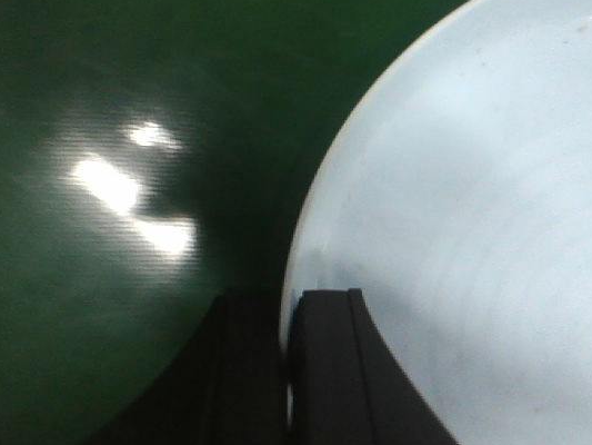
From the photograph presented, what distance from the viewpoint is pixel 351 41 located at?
0.138 meters

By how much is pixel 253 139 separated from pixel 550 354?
109 mm

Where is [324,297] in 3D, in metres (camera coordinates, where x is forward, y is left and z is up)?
(0.109, -0.006, -0.015)

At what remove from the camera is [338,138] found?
0.129 metres

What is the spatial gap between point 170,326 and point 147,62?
0.066m

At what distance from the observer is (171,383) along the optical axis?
8.2 centimetres

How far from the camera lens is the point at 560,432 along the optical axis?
172 millimetres

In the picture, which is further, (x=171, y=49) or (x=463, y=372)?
(x=463, y=372)

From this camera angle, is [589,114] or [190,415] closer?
[190,415]

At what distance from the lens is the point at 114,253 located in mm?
135

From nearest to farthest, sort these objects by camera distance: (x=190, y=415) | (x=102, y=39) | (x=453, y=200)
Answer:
1. (x=190, y=415)
2. (x=102, y=39)
3. (x=453, y=200)

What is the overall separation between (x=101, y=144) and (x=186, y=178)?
2.2cm

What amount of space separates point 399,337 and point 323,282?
0.087 feet

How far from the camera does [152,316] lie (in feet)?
0.453

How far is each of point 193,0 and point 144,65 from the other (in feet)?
0.065

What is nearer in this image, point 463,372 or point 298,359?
point 298,359

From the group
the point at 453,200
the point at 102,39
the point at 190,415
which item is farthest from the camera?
the point at 453,200

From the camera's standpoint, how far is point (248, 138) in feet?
0.452

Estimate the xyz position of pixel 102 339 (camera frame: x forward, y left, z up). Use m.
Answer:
(0.137, 0.048, -0.029)

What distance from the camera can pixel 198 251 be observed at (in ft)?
0.454

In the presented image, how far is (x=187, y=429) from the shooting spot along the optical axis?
0.073 meters

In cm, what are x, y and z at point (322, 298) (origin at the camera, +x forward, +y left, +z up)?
(10.9, -0.5, -1.5)

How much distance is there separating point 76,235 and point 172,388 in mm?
67
